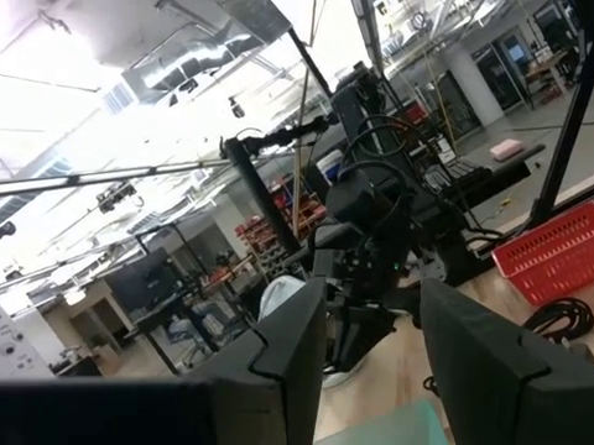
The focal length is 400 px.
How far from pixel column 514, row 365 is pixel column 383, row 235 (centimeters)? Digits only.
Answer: 38.7
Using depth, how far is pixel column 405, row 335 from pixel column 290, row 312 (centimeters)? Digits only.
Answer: 70.9
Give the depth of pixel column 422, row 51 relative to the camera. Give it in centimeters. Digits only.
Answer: 421.3
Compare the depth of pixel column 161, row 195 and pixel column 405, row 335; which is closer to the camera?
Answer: pixel column 405, row 335
